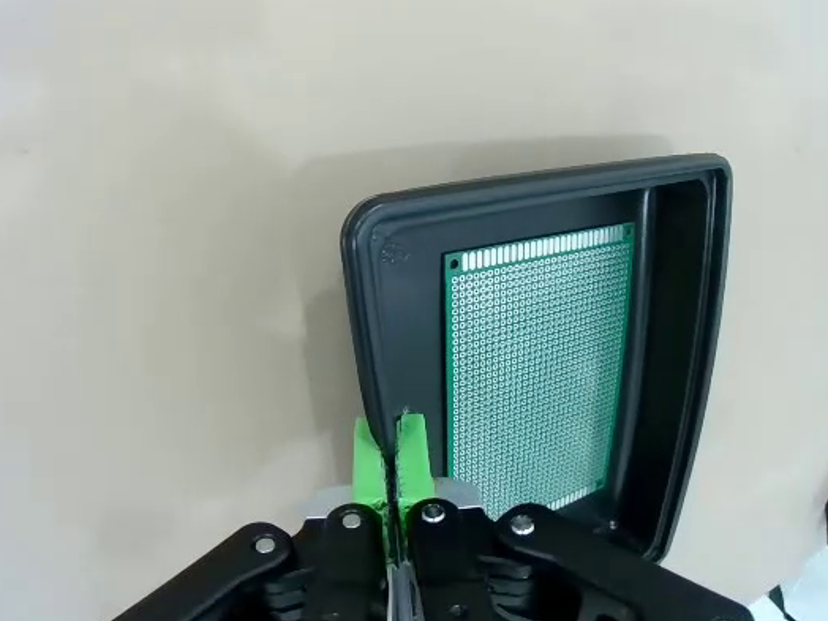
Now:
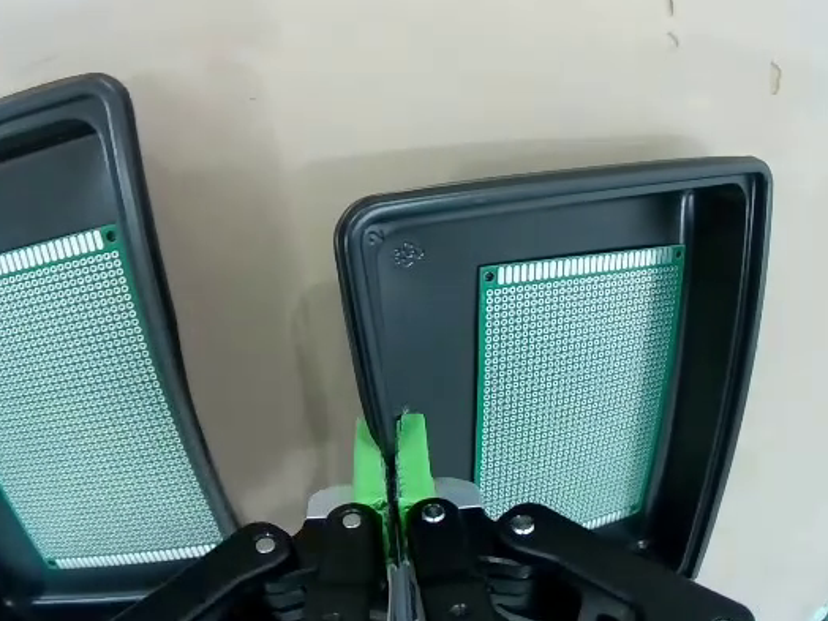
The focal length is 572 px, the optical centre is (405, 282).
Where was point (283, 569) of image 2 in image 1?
on the gripper
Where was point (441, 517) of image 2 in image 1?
on the gripper
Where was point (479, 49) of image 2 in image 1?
out of view
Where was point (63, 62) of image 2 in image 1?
out of view
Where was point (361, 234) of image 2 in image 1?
moved
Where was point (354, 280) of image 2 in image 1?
moved
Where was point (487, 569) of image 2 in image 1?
on the gripper
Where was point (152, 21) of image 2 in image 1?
out of view
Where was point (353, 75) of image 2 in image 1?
out of view
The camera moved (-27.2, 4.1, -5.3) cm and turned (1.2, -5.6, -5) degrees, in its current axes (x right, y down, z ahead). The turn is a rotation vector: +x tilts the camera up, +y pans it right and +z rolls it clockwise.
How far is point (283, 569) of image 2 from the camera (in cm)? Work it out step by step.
In image 1: it moves with the camera, so can't triangulate
Estimated depth ≈ 9.3 cm
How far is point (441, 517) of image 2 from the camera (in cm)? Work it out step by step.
In image 1: it moves with the camera, so can't triangulate
Estimated depth ≈ 10.3 cm
